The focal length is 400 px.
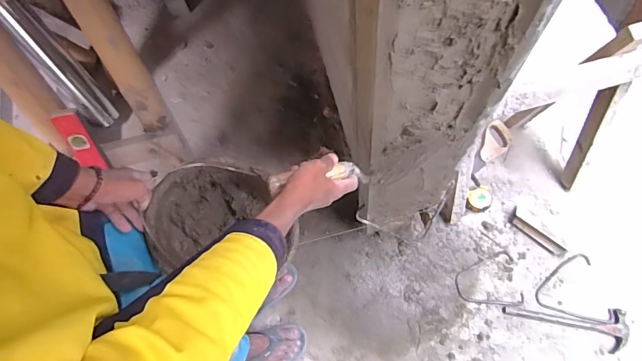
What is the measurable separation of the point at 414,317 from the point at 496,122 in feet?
2.240

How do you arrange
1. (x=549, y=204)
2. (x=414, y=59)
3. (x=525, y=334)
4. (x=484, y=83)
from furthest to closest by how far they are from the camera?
(x=549, y=204)
(x=525, y=334)
(x=484, y=83)
(x=414, y=59)

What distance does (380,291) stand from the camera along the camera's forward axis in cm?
122.4

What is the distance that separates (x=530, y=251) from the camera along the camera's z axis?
1208 mm

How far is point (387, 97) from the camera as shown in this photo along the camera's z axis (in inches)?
19.21

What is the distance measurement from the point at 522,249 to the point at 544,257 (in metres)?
0.064

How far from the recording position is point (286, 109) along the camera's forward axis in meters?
1.459

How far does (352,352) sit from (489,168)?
718 mm

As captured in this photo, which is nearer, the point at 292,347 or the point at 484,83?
the point at 484,83

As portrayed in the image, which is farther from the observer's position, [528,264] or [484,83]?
[528,264]

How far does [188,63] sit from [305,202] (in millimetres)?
1252

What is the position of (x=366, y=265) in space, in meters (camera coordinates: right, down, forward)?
(0.140, 0.264, 1.253)

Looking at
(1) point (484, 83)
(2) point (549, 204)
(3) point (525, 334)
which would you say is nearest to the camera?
(1) point (484, 83)

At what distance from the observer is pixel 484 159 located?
4.318 ft

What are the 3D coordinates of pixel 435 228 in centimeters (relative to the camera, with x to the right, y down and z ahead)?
(35.9, 15.0, 126.8)

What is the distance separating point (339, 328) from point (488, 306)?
0.437 metres

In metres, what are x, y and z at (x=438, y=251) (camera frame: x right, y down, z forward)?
(0.361, 0.217, 1.236)

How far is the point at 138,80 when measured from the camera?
97.6 centimetres

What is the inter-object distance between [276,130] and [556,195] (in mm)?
943

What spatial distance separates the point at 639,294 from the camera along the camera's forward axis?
3.830 feet

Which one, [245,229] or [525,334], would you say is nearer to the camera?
[245,229]

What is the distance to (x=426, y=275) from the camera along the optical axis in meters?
1.220

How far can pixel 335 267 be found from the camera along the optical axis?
1.259m
